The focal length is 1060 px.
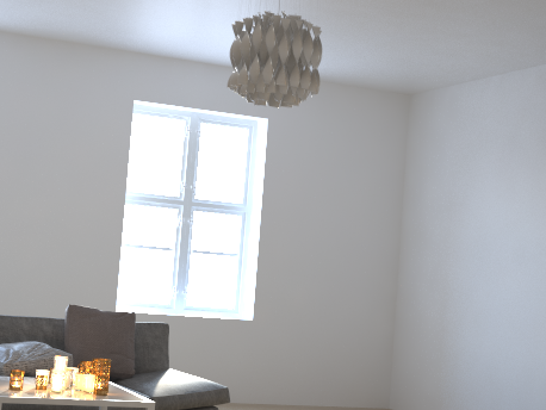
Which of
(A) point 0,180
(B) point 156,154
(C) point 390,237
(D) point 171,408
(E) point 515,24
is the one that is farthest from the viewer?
(C) point 390,237

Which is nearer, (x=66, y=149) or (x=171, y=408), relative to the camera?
(x=171, y=408)

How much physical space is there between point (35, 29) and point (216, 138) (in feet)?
6.32

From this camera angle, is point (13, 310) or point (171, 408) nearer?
point (171, 408)

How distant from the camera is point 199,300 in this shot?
8.96 metres

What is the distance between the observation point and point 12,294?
8036mm

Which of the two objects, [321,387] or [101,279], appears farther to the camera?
[321,387]

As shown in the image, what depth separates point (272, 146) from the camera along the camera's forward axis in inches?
355

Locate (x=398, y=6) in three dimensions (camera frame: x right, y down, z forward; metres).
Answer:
(0.77, -1.23, 6.58)

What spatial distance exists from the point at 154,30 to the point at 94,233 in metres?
1.73

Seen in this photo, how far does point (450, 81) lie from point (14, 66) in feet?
11.6

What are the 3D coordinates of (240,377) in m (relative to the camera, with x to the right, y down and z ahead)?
(-0.28, 1.43, 8.83)

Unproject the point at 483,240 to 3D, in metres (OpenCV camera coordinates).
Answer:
(1.64, 0.27, 8.42)

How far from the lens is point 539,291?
7769mm

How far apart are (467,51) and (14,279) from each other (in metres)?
3.79

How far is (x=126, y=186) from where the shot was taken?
8.72 metres

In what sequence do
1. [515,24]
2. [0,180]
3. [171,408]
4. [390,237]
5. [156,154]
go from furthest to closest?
[390,237]
[156,154]
[0,180]
[515,24]
[171,408]

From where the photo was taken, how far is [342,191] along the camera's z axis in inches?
366

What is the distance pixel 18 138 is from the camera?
8090 millimetres

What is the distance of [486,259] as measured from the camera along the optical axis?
8.36 meters

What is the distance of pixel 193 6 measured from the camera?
6898mm

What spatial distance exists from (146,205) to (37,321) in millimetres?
2972

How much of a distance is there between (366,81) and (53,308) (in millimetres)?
3259
